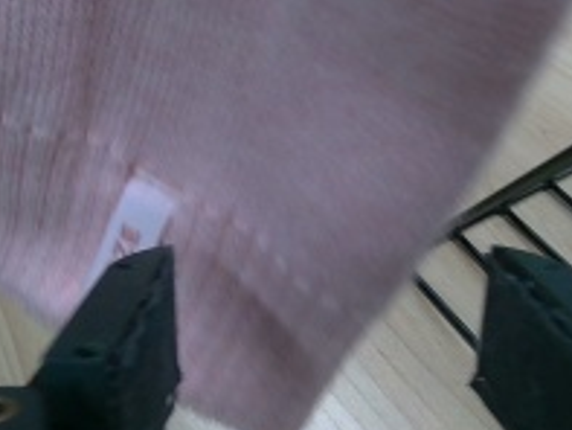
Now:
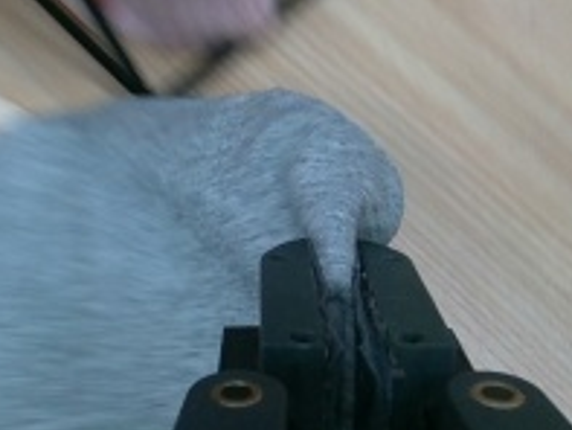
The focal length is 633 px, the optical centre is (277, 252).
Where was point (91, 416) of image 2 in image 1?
out of view
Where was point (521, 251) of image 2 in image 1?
out of view
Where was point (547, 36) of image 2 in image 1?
out of view
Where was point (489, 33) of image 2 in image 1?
out of view
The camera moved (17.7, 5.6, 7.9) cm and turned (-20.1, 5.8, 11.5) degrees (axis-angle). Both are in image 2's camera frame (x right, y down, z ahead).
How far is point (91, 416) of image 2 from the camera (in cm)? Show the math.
In image 1: out of view, so can't triangulate
Estimated depth: about 11.5 cm
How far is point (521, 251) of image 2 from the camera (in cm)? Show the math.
In image 1: out of view, so can't triangulate
Estimated depth: about 14.4 cm
